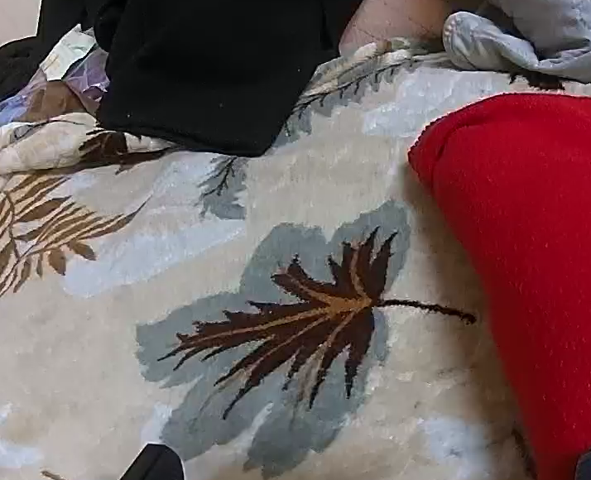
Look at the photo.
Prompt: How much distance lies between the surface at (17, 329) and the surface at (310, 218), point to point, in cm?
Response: 18.8 centimeters

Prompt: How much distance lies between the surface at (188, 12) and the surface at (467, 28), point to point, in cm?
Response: 21.2 centimeters

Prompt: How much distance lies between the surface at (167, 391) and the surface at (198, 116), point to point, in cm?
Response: 22.1 centimeters

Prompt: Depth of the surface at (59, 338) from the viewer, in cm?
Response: 25.8 centimeters

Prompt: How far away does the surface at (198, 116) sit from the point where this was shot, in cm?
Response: 36.8 centimeters

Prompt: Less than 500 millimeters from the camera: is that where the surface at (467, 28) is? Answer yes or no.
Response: Yes

